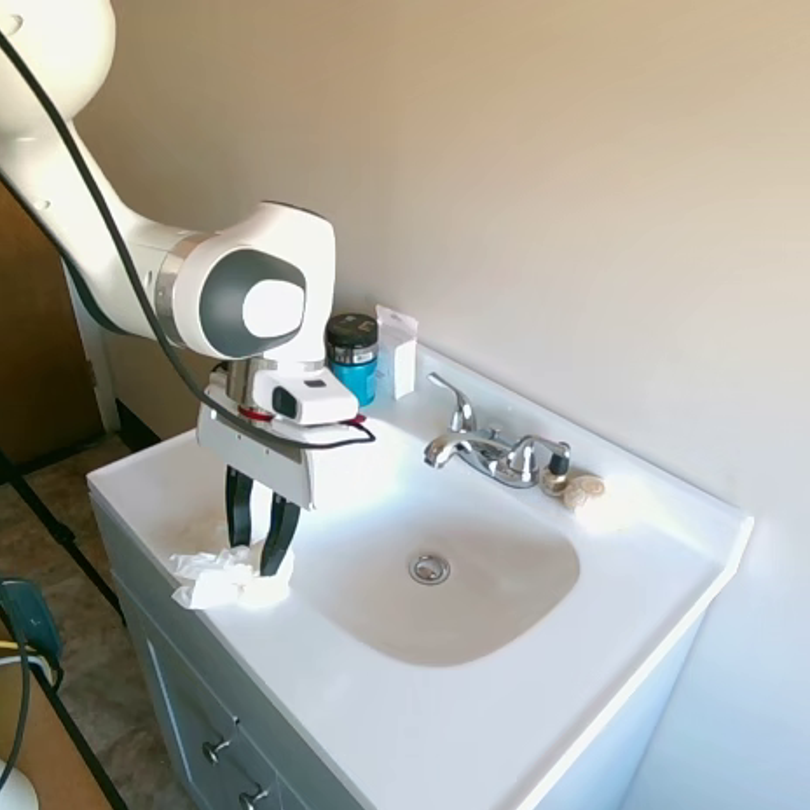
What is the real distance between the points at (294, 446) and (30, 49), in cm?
35.3
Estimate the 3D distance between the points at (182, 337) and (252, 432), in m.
0.151
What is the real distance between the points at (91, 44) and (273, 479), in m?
0.374
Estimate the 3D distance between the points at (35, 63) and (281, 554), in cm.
45.1
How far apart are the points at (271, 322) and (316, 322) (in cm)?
7.9
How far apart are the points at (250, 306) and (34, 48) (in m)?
0.213
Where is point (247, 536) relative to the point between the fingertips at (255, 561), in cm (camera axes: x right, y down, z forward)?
-1.3, -2.2, 1.9
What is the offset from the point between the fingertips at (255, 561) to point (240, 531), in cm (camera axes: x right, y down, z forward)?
-1.8, -2.9, 1.0
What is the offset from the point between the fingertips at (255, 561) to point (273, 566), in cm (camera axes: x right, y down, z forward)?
2.4, -0.2, -3.3
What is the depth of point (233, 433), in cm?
66.7
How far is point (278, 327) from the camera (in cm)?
53.8
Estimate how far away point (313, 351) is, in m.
0.609
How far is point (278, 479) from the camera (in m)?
0.622
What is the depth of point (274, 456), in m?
0.623
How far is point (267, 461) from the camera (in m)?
0.631
